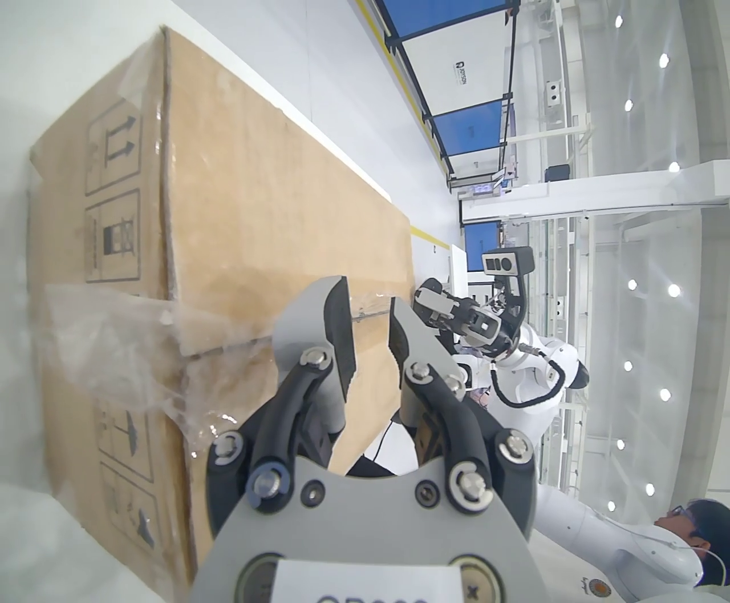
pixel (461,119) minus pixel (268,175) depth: 348.1 cm
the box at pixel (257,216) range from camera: 12.5 cm
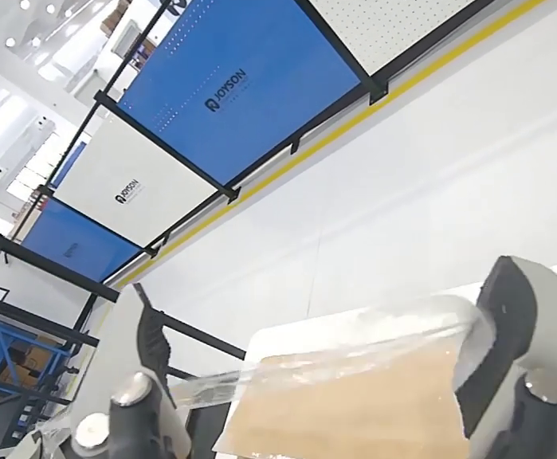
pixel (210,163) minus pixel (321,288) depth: 143.3 cm
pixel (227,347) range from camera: 99.3 cm
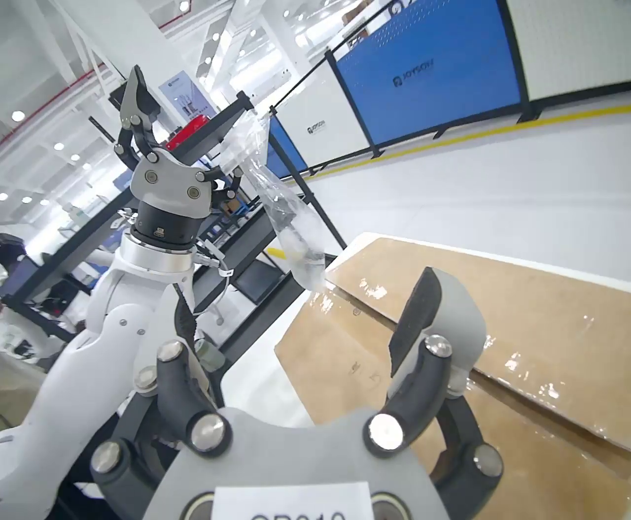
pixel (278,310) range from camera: 105.3 cm
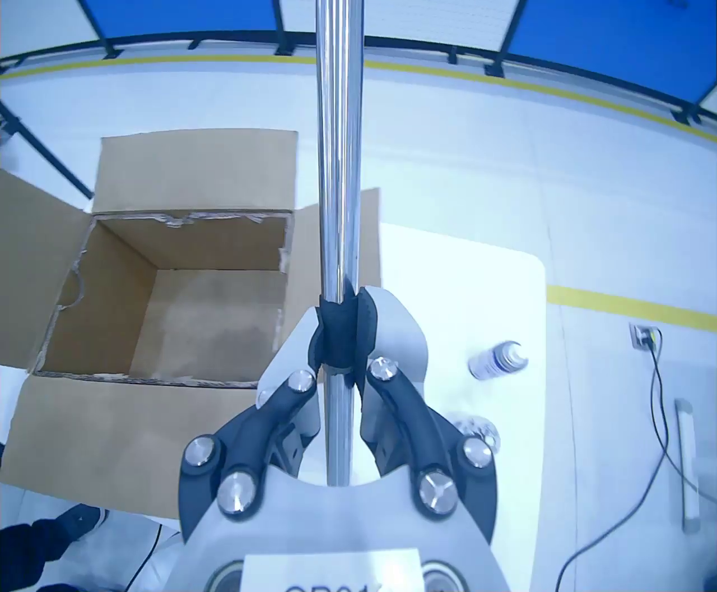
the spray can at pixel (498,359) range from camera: 36.4 cm
